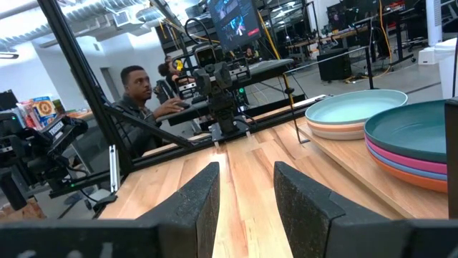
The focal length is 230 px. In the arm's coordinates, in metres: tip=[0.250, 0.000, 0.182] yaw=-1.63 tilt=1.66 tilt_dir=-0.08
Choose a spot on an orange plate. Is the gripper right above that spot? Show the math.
Orange plate: pixel (436, 185)
Spot straight below the gripper: below the picture
Error right in the picture ≈ 0.169 m
Error up in the picture ≈ 0.108 m
Picture right, in the arm's axes = (cos(yaw), sin(yaw)) = (cos(-1.63), sin(-1.63)) = (-0.059, -0.998)
Picture up, in the arm's axes = (-sin(yaw), cos(yaw)) = (0.998, -0.059)
Move = error right × picture right + error up × picture up = 0.169 × (-0.059, -0.998) + 0.108 × (0.998, -0.059) = (0.098, -0.175) m
Target = tip + move = (0.250, 0.000) + (0.098, -0.175) = (0.348, -0.175) m
Length of the move = √(0.098² + (-0.175)²) = 0.201 m
Lined up (within 0.02 m)? 0.201 ≥ 0.02, so no
